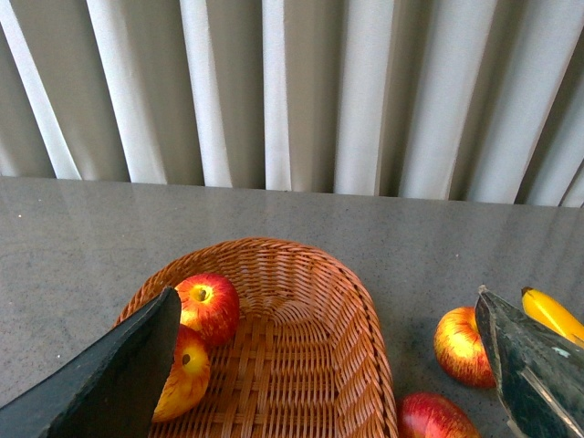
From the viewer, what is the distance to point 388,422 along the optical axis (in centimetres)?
23.5

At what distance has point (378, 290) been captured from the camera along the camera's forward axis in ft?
1.535

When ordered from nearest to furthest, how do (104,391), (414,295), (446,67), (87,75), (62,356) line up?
(104,391) < (62,356) < (414,295) < (446,67) < (87,75)

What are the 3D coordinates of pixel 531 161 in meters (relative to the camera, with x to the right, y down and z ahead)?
(0.437, -0.112, 0.655)

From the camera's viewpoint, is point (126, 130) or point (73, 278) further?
point (126, 130)

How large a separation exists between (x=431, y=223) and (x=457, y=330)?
308 millimetres

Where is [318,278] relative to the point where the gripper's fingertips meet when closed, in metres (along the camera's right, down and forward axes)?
(0.022, 0.039, 0.298)

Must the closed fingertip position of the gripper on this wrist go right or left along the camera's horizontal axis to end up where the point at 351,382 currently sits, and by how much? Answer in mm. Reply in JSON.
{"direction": "right", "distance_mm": 41}

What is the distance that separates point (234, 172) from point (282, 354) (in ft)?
1.356

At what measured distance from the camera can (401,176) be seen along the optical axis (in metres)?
0.706

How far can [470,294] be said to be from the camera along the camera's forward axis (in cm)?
46.5

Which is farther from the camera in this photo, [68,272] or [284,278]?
[68,272]

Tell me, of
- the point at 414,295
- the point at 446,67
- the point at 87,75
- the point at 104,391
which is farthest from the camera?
the point at 87,75

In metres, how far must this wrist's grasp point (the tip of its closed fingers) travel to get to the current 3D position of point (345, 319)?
0.259

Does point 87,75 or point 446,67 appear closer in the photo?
point 446,67

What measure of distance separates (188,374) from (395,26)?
1.730 feet

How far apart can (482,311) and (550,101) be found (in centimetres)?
62.6

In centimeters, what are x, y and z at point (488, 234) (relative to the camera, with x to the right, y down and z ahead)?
(31.9, 1.9, 58.5)

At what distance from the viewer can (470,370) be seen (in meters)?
0.323

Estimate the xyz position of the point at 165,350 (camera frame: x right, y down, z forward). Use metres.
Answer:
(-0.031, 0.032, 0.090)

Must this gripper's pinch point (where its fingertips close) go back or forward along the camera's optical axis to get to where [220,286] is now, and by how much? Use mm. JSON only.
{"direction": "forward", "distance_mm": 256}

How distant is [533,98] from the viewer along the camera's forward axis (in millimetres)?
564

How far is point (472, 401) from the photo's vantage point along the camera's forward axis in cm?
34.0

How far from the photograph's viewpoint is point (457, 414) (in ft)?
0.851

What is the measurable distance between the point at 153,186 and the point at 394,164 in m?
0.474

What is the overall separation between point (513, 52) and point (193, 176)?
0.598 metres

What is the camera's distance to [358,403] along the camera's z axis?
0.897 feet
